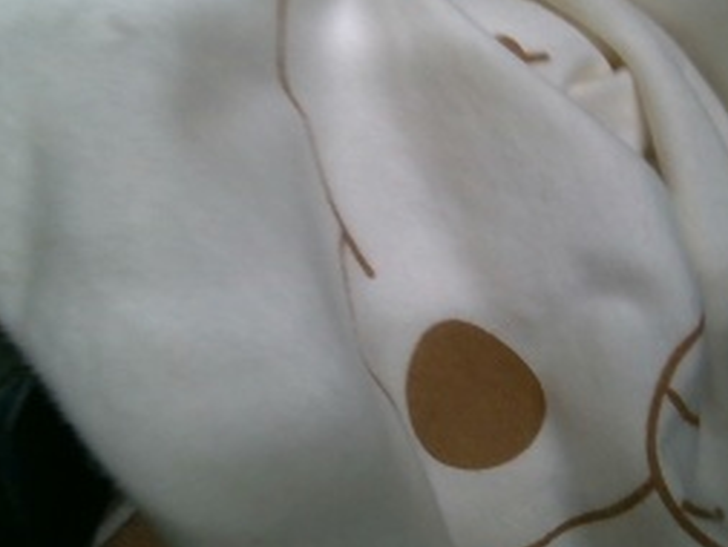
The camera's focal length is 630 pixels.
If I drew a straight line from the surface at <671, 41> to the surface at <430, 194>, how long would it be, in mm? 50mm.
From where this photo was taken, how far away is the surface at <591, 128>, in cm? 8.7cm.
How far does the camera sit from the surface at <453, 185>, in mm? 89mm.
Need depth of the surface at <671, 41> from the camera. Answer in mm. 99mm.
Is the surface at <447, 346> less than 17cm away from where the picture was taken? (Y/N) Y.
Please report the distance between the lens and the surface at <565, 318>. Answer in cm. 8.6cm.
